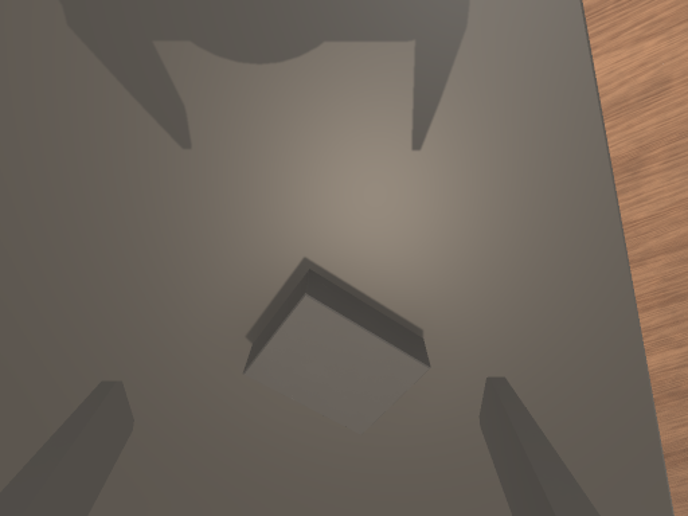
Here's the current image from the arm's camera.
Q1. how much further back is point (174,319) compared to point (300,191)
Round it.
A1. Roughly 4 cm.

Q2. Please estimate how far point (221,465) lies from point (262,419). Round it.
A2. Roughly 6 cm.

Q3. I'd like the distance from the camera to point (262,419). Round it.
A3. Roughly 30 cm.

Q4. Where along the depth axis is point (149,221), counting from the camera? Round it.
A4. Roughly 24 cm.

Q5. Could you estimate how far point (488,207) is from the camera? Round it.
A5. Roughly 23 cm.

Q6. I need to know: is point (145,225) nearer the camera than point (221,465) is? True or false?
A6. True.

